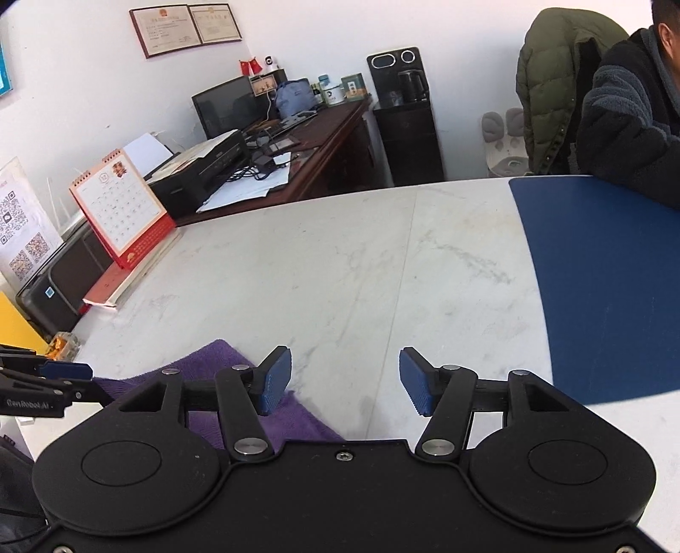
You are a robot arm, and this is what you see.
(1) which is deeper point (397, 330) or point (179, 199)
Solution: Point (179, 199)
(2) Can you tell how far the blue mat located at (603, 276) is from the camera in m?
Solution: Approximately 0.258 metres
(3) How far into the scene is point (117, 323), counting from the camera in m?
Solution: Approximately 0.505 metres
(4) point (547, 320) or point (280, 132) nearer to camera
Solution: Point (547, 320)
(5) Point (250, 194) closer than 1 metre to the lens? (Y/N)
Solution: Y
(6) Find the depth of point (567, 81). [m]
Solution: Approximately 0.641 metres
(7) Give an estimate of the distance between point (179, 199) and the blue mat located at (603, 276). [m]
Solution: Approximately 1.003 metres
